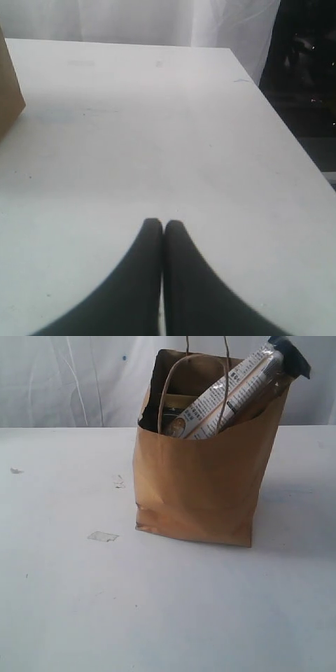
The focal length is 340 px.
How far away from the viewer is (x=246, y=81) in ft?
1.973

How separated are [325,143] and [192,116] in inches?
53.16

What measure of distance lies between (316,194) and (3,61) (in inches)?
14.90

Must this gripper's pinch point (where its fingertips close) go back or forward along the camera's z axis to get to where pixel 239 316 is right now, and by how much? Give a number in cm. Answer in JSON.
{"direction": "back", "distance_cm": 5.4}

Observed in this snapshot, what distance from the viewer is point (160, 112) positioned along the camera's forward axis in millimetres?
494

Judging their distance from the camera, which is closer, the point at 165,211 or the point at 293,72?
the point at 165,211

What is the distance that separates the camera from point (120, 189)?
36.5cm

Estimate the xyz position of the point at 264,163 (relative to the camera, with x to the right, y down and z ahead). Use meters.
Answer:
(0.116, -0.006, 0.420)

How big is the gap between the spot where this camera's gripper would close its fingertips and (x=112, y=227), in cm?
21.1

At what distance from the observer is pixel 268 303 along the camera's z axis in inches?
10.98

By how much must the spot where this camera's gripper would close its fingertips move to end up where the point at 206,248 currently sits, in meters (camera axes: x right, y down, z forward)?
(0.037, 0.045, 0.194)

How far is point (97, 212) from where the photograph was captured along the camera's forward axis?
337 millimetres

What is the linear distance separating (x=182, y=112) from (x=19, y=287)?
0.318m

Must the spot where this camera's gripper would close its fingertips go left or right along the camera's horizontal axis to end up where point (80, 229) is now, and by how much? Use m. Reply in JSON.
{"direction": "left", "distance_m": 0.079}

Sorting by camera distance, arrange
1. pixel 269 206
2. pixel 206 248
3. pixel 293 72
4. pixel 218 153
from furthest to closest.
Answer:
pixel 293 72
pixel 218 153
pixel 269 206
pixel 206 248

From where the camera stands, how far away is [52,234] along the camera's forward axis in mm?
312

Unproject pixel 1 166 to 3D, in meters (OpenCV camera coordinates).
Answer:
(-0.180, -0.001, 0.375)

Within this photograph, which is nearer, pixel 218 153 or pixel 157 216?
pixel 157 216

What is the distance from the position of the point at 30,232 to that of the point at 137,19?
57.7cm

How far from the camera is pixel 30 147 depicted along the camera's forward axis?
407 millimetres

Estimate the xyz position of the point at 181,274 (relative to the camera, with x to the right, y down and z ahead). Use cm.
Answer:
(0.3, 2.5, 8.3)

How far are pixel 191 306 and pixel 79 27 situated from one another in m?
0.766

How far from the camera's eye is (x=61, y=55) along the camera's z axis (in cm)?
62.0

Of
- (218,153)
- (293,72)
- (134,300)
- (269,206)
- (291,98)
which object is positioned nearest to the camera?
(134,300)

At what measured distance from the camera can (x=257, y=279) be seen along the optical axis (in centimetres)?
29.4

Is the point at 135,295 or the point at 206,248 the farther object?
the point at 206,248

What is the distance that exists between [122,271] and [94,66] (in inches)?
22.24
